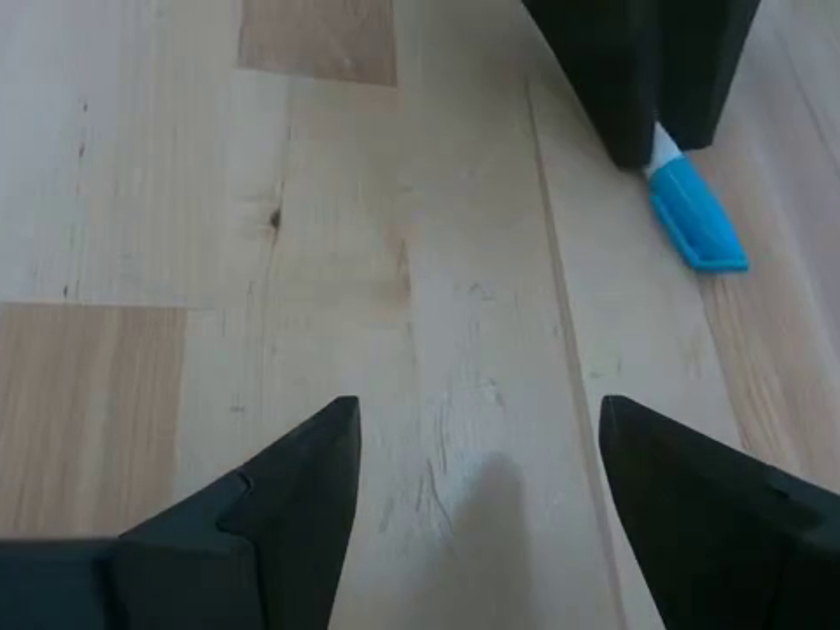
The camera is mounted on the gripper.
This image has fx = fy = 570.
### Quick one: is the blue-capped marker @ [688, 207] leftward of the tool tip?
No.

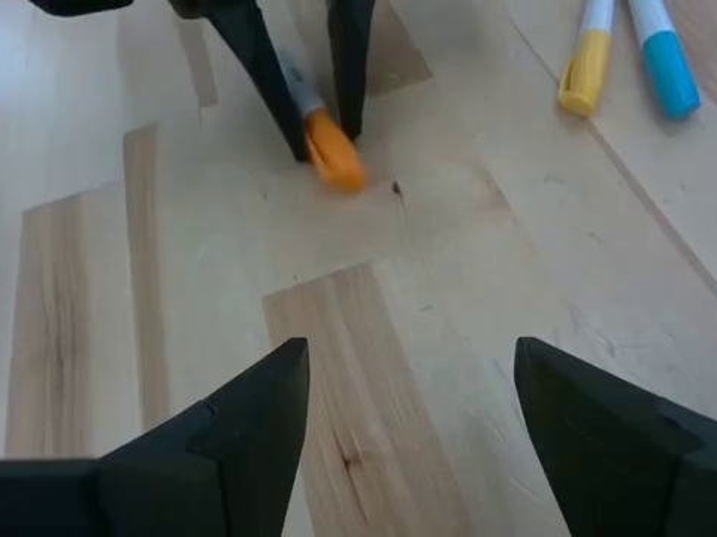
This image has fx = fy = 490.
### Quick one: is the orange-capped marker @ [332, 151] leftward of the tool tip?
Yes.

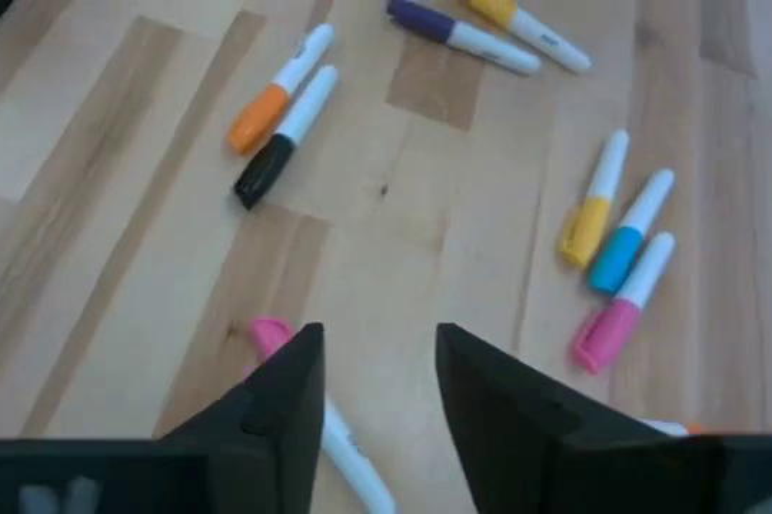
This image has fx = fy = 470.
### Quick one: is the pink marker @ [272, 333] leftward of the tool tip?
Yes.

